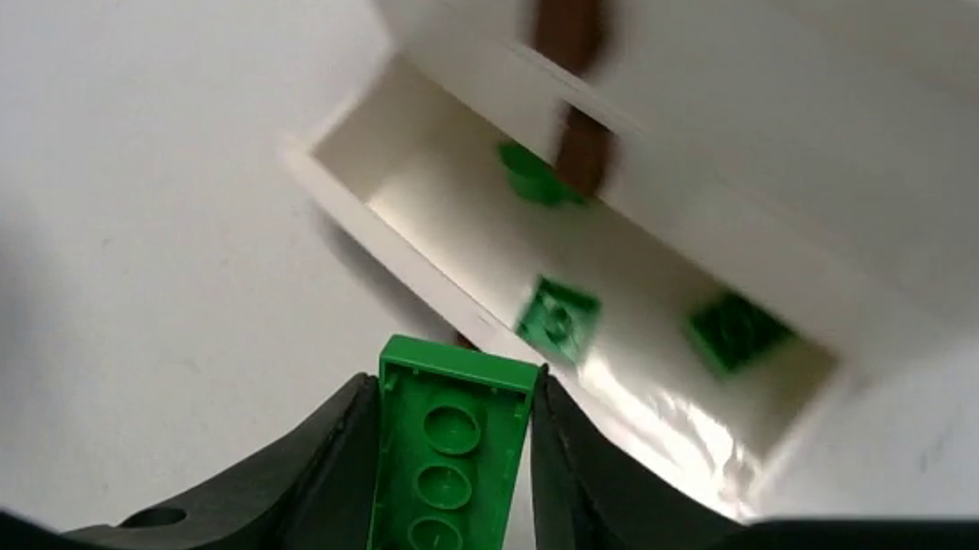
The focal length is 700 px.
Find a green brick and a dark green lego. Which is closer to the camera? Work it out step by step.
Green brick: pixel (732, 333), depth ≈ 30.3 cm
Dark green lego: pixel (456, 404), depth ≈ 14.0 cm
Depths: 14.0 < 30.3
Answer: dark green lego
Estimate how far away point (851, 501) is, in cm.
30.4
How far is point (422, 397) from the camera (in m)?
0.143
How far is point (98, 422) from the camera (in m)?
0.387
